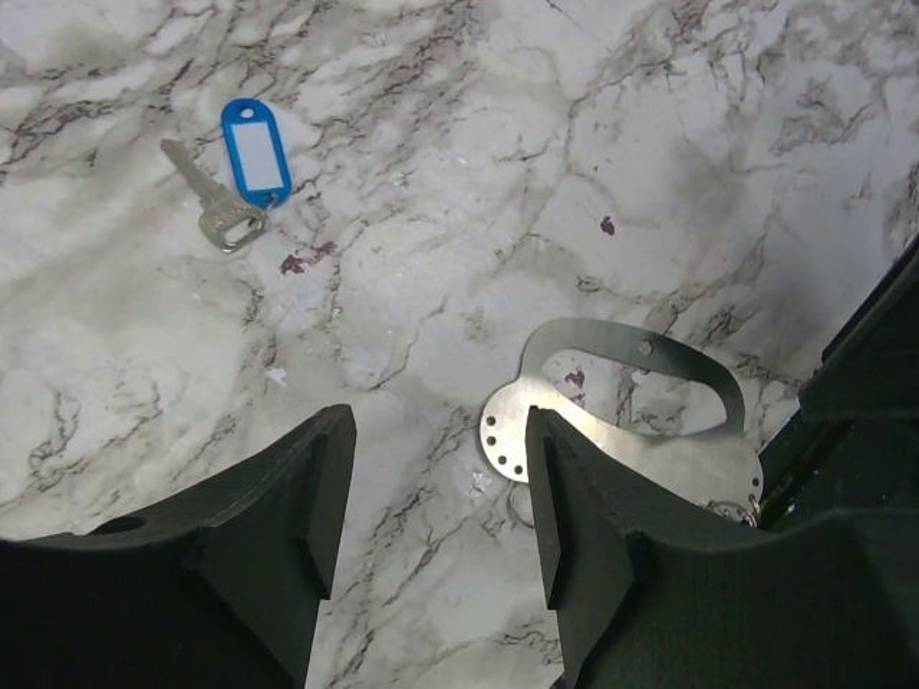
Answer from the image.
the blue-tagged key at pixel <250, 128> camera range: 235 millimeters
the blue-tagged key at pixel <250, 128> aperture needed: 22 millimeters
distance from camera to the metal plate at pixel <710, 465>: 277 millimeters
